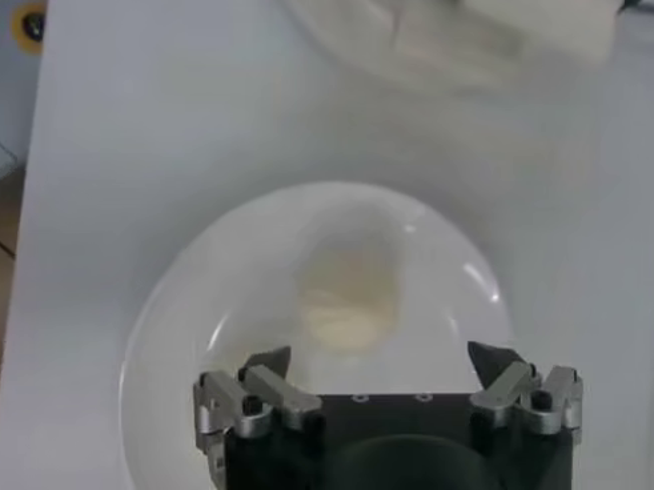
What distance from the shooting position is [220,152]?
342 mm

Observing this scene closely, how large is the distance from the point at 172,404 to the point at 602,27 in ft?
1.129

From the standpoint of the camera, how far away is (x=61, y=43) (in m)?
0.321

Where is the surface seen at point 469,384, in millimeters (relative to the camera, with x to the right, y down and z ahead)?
(127, 123, 378)

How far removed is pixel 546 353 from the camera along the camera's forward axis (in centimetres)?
40.8

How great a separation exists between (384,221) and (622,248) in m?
0.274

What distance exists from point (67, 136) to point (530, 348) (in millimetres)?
422

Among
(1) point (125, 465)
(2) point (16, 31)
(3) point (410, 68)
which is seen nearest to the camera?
(1) point (125, 465)

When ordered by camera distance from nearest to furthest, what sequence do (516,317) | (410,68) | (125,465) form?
(125,465) < (410,68) < (516,317)

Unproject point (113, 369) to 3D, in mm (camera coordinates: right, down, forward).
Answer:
(-152, 89, 324)

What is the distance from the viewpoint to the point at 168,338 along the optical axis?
1.040ft

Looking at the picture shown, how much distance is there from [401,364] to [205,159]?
0.750ft

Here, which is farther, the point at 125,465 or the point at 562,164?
the point at 562,164

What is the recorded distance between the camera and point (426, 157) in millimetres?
381

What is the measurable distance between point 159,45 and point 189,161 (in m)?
0.087

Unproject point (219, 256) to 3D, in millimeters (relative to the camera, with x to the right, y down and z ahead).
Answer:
(-77, 8, 324)

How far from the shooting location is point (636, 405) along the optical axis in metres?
0.435

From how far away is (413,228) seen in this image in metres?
0.357

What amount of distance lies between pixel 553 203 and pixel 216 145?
0.314 m

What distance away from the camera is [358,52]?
0.362 metres

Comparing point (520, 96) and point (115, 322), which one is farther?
point (520, 96)

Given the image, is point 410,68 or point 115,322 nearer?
point 115,322

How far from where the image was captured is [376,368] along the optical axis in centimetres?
36.4
